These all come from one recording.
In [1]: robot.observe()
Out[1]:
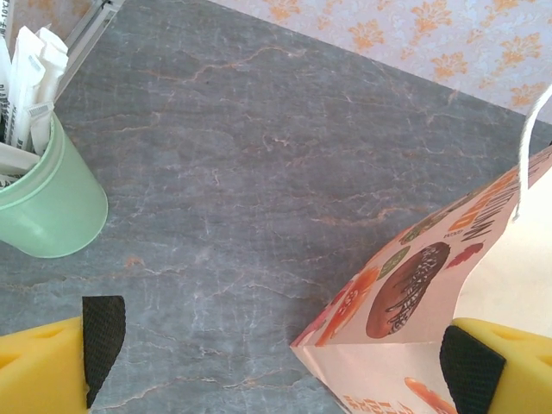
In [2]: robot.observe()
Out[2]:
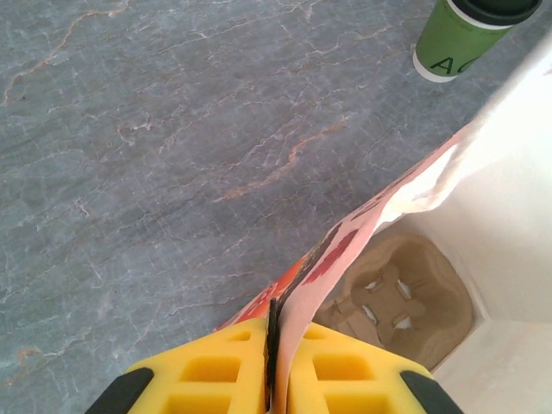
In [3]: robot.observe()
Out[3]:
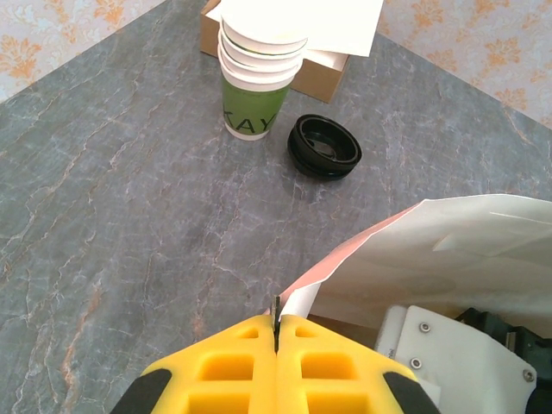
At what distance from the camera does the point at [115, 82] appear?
approximately 439 mm
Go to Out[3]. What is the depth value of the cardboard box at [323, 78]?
approximately 456 mm
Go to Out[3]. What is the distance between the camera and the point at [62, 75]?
approximately 430 mm
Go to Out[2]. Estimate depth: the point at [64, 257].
approximately 329 mm
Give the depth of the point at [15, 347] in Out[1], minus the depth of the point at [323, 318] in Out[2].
-221 mm
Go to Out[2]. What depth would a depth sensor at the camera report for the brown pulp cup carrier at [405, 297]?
approximately 302 mm
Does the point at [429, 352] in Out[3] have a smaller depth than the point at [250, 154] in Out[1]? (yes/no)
yes
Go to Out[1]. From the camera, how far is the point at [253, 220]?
approximately 420 mm
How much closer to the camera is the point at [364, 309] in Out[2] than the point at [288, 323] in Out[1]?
80 mm
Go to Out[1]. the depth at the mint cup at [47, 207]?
approximately 277 mm
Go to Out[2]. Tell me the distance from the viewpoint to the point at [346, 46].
approximately 419 mm
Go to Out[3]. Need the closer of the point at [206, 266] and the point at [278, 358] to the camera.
the point at [278, 358]
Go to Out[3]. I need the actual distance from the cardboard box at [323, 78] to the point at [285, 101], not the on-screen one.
approximately 61 mm
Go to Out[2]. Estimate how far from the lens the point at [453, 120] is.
approximately 397 mm
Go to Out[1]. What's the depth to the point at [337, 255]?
approximately 424 mm
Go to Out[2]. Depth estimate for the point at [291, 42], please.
approximately 416 mm
